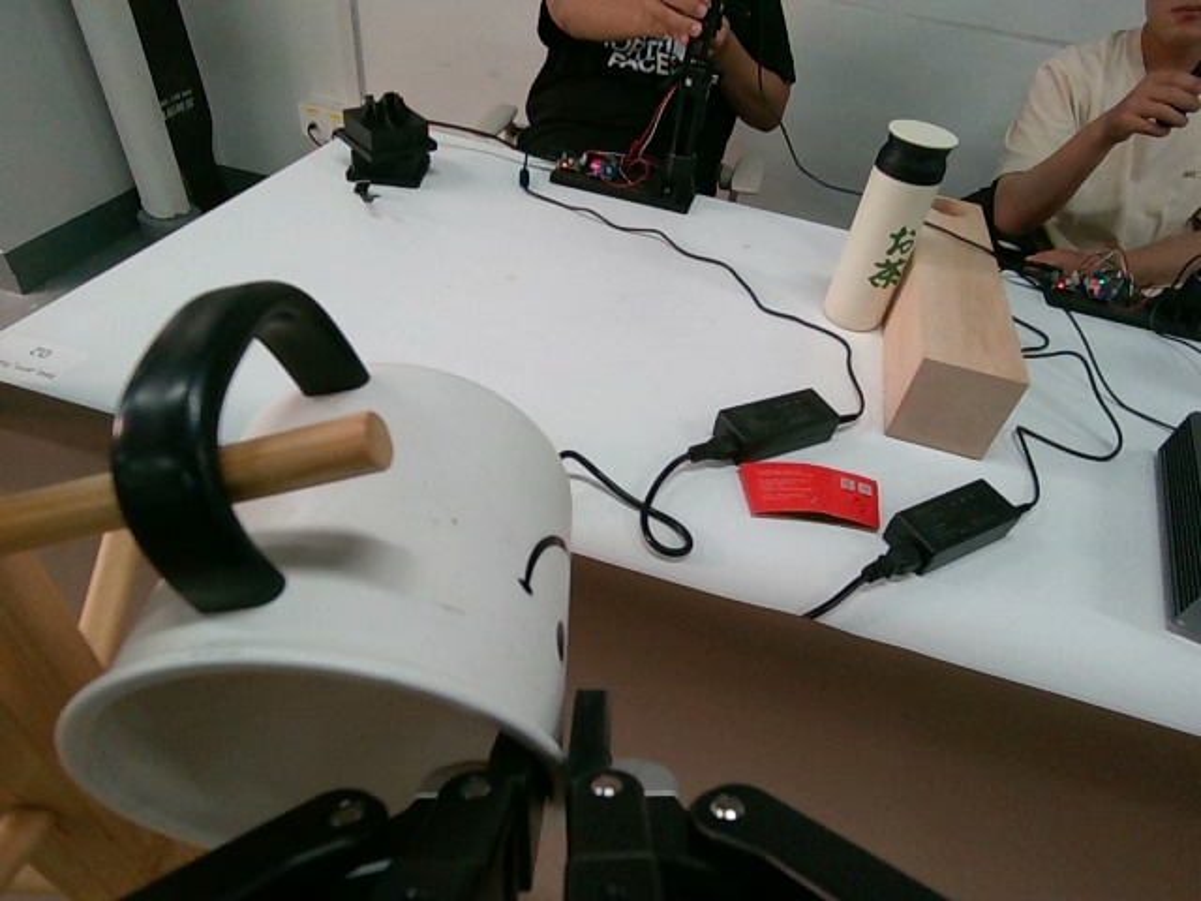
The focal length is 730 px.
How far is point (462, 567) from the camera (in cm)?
12.2
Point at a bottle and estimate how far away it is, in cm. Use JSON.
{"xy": [911, 160], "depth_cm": 70.1}
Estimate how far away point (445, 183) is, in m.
0.959
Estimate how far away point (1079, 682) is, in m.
0.516
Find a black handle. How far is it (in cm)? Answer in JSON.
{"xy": [169, 479], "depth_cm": 8.9}
